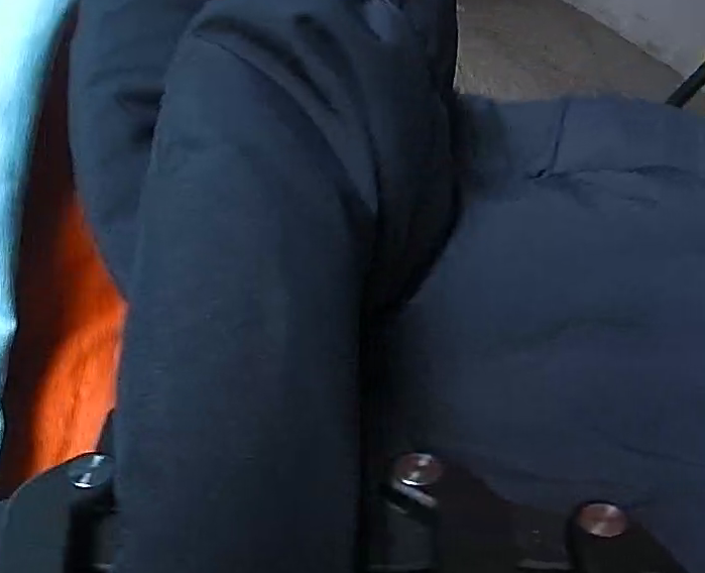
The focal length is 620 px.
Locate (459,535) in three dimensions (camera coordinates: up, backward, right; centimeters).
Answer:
(-3.3, -7.7, 1.5)

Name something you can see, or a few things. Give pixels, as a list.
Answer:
- navy padded jacket (245, 322)

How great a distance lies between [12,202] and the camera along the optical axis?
0.165 m

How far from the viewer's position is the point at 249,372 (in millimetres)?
90

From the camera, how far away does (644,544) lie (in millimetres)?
73

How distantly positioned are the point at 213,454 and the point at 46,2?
0.183 m

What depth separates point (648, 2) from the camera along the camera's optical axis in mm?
1811

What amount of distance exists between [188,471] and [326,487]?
0.020 meters

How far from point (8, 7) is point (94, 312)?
11.2 cm

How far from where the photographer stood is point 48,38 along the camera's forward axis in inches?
7.08

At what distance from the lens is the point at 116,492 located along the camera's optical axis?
0.077m

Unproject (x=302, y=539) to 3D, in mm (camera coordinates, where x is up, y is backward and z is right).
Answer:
(-33, -76, -5)

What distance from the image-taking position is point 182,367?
88 millimetres

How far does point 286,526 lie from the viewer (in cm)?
7.6
